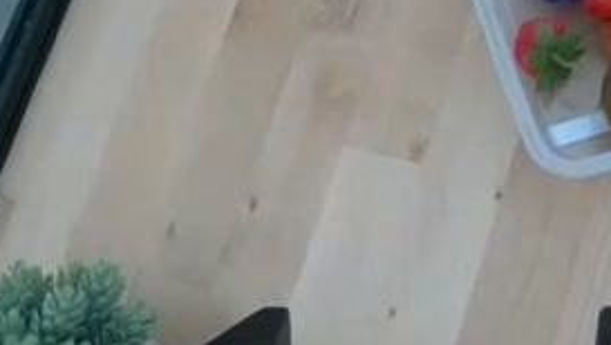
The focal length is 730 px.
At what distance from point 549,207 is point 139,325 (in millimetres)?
213

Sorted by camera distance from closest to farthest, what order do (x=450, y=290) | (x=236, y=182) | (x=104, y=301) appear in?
(x=104, y=301) → (x=450, y=290) → (x=236, y=182)

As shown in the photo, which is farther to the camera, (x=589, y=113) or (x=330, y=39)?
(x=330, y=39)

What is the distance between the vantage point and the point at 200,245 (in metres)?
0.423

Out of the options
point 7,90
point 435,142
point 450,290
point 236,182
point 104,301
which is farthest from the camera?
point 7,90

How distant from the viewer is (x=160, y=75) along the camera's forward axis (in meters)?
0.461

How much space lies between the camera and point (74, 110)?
0.471 metres

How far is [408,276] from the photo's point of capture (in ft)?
1.262

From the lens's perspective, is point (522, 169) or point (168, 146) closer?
point (522, 169)

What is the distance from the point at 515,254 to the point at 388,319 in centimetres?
7.6

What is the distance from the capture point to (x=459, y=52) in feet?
1.348

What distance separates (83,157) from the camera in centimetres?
46.0

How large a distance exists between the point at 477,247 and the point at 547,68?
3.95 inches

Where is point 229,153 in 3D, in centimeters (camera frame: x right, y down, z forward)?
(-4.3, -1.1, 43.4)

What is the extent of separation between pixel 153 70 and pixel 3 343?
0.688 ft

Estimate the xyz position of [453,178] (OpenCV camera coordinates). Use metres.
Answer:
(0.081, 0.003, 0.392)

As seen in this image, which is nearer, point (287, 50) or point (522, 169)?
point (522, 169)

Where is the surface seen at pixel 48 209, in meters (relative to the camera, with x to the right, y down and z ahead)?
(-0.155, 0.023, 0.457)

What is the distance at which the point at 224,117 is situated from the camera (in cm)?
44.1

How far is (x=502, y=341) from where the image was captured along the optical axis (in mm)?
362

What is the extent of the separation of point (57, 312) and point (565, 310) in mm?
241

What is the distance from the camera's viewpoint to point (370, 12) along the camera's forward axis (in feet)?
1.422

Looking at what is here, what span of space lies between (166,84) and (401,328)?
0.207 meters
